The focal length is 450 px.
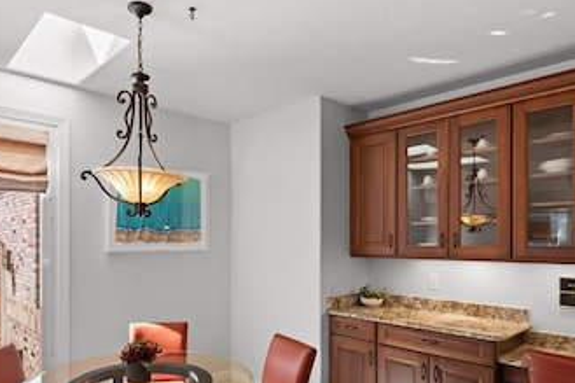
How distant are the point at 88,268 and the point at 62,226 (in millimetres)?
398

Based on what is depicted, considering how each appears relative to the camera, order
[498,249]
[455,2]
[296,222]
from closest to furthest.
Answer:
[455,2]
[498,249]
[296,222]

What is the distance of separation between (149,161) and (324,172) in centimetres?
158

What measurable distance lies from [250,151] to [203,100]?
75 cm

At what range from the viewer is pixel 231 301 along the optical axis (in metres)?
4.51

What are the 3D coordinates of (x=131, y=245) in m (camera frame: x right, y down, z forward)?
(-1.35, 0.48, 3.77)

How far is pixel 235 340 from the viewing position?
14.6ft

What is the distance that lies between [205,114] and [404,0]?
93.1 inches

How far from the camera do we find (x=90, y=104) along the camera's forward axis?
3.64 m

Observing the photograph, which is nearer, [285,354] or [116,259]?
[285,354]

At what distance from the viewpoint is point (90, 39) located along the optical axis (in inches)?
130

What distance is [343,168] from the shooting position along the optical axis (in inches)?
161

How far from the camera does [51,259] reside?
329 cm

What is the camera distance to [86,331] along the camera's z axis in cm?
342

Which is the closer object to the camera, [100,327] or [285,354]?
[285,354]

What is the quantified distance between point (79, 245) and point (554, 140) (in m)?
3.44

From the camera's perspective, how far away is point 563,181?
301 cm

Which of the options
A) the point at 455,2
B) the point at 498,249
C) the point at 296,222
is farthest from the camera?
the point at 296,222

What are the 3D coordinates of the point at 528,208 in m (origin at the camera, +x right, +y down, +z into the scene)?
(1.56, 0.14, 3.12)

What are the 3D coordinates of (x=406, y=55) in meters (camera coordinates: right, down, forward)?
(0.75, -0.87, 3.15)

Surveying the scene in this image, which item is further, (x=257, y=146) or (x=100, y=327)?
(x=257, y=146)

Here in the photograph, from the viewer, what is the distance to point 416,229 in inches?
143

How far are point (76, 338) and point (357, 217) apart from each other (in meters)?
2.53
